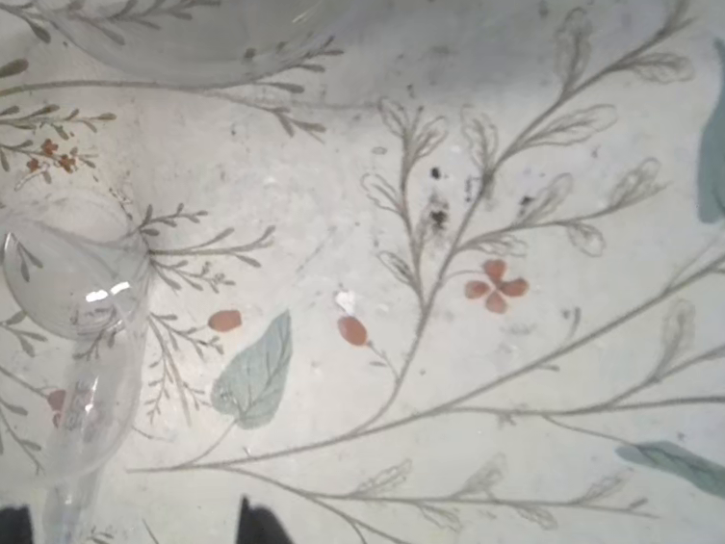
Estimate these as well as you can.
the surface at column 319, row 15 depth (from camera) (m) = 0.142
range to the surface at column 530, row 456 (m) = 0.186
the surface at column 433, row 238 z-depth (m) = 0.163
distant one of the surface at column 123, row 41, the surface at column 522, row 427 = surface at column 522, row 427
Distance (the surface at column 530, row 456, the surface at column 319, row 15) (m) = 0.112
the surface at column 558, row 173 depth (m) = 0.161
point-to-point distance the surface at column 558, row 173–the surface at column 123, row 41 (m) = 0.099
